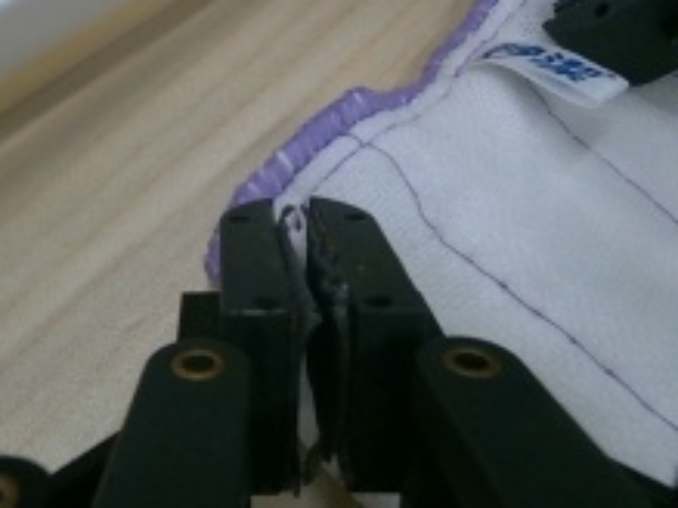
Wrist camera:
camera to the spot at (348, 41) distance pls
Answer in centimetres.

It's roughly 14.9 cm from the lens.

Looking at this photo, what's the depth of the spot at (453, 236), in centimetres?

About 10.6 cm.

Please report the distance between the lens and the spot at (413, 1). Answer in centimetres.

It's about 15.9 cm away.

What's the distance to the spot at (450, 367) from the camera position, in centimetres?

Maybe 6.6 cm.

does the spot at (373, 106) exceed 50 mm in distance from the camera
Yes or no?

yes

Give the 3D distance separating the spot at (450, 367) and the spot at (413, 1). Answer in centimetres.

Around 11.6 cm, point to point.

